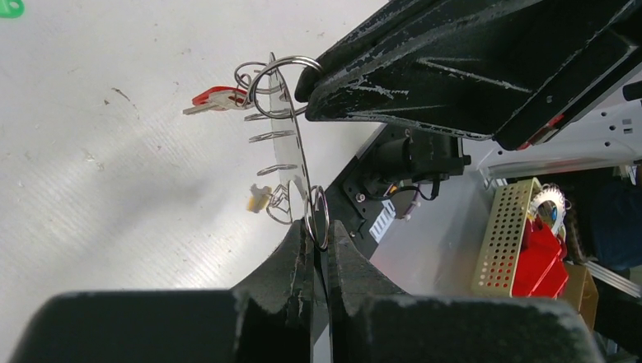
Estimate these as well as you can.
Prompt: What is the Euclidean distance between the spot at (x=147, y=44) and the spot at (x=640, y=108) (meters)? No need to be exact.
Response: Taking depth into account, the spot at (x=147, y=44) and the spot at (x=640, y=108) are 0.53 metres apart.

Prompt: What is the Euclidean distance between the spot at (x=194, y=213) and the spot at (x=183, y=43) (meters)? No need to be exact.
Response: Taking depth into account, the spot at (x=194, y=213) and the spot at (x=183, y=43) are 0.19 metres apart.

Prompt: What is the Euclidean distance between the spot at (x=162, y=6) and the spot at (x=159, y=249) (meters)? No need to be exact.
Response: Taking depth into account, the spot at (x=162, y=6) and the spot at (x=159, y=249) are 0.25 metres apart.

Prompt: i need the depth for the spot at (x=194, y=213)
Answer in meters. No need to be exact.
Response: The depth of the spot at (x=194, y=213) is 0.38 metres.

